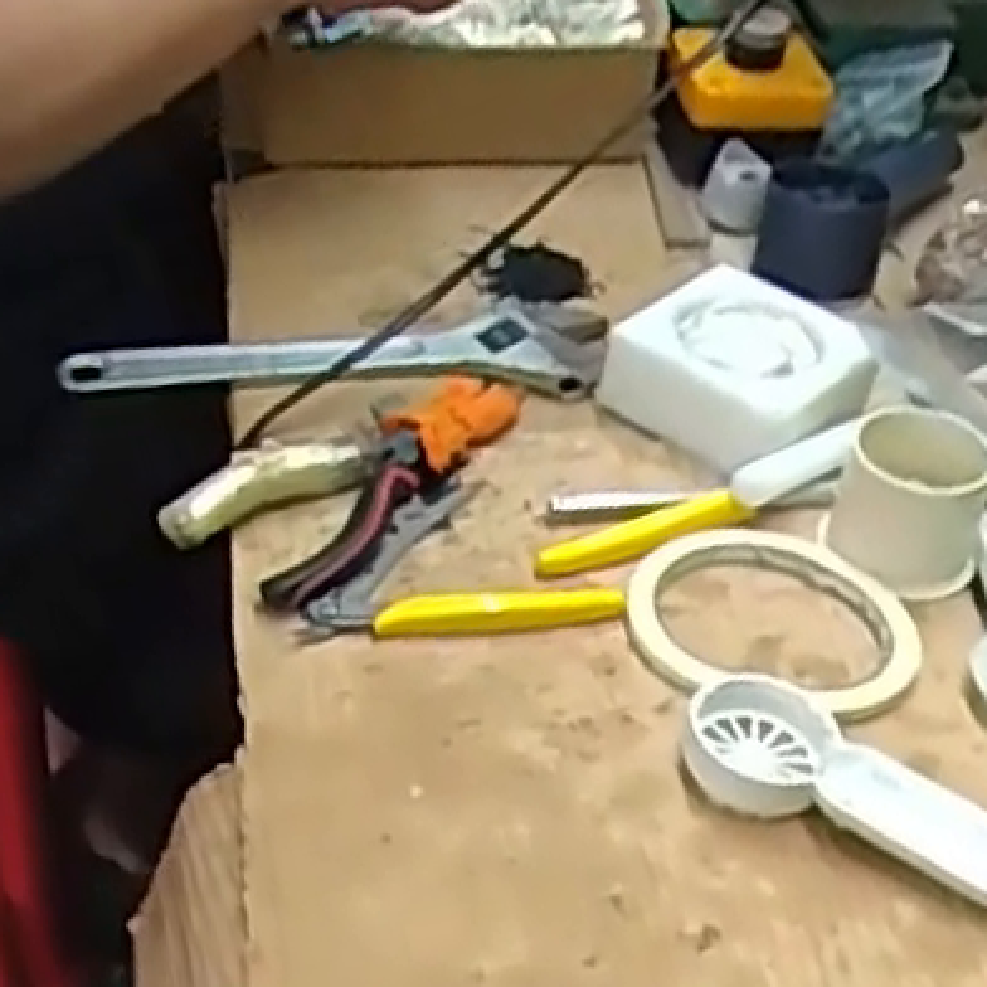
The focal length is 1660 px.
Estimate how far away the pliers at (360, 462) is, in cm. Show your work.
Edges: (259, 589), (521, 391)
Real span parallel to the image plane ≈ 12.7 cm
Span in the image = √((521 − 259)² + (589 − 391)²) = 328 px
Distance = focal length × real span ÷ span in the image = 1660 × 12.7 ÷ 328 = 64.3 cm
